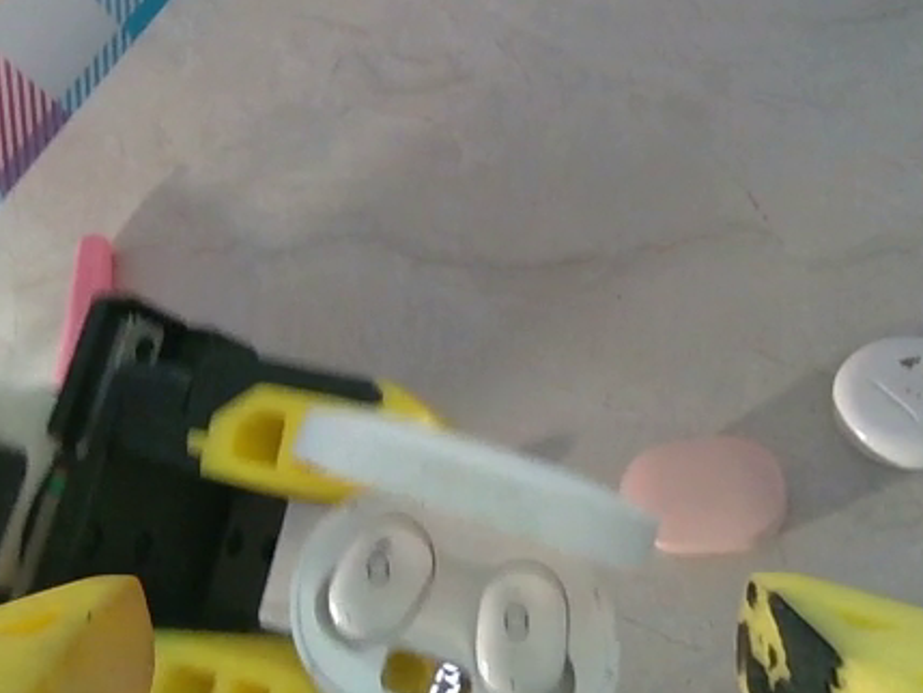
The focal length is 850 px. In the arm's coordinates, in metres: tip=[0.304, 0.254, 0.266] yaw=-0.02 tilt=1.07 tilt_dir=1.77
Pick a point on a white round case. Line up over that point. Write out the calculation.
White round case: at (911, 401)
Going straight down, the gripper lands at: (574, 688)
Error right in the picture ≈ 0.090 m
Error up in the picture ≈ 0.110 m
Picture right, in the arm's axes = (cos(yaw), sin(yaw)) = (cos(-0.02), sin(-0.02)) = (1.000, -0.020)
Picture up, in the arm's axes = (-sin(yaw), cos(yaw)) = (0.020, 1.000)
Move = error right × picture right + error up × picture up = 0.090 × (1.000, -0.020) + 0.110 × (0.020, 1.000) = (0.092, 0.108) m
Target = tip + move = (0.304, 0.254) + (0.092, 0.108) = (0.396, 0.362) m
Distance to move = √(0.092² + 0.108²) = 0.142 m
Lined up before the move (within 0.02 m)? 0.142 ≥ 0.02, so no
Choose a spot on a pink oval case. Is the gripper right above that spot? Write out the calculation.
Pink oval case: at (702, 491)
Going straight down, the gripper lands at: (574, 688)
Error right in the picture ≈ 0.013 m
Error up in the picture ≈ 0.087 m
Picture right, in the arm's axes = (cos(yaw), sin(yaw)) = (cos(-0.02), sin(-0.02)) = (1.000, -0.020)
Picture up, in the arm's axes = (-sin(yaw), cos(yaw)) = (0.020, 1.000)
Move = error right × picture right + error up × picture up = 0.013 × (1.000, -0.020) + 0.087 × (0.020, 1.000) = (0.015, 0.087) m
Target = tip + move = (0.304, 0.254) + (0.015, 0.087) = (0.319, 0.341) m
Distance to move = √(0.015² + 0.087²) = 0.088 m
Lined up (within 0.02 m)? 0.088 ≥ 0.02, so no
